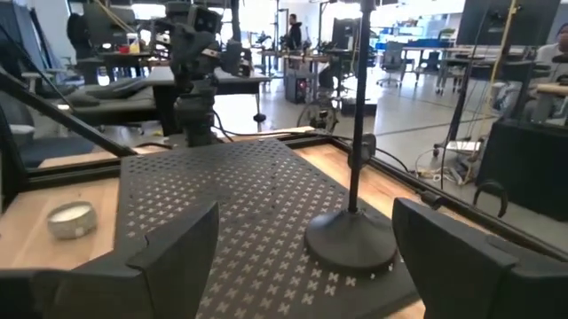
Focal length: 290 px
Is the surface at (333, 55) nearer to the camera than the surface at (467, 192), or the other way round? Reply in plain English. The surface at (467, 192) is in front.
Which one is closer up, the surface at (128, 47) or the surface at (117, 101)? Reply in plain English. Should be the surface at (117, 101).
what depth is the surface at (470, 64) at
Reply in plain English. 2.41 m or so.
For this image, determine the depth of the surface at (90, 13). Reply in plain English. Its depth is about 3.11 m.
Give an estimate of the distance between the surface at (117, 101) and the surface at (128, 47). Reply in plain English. ~2.84 m
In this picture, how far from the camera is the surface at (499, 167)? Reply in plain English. The surface at (499, 167) sits about 2.11 m away.
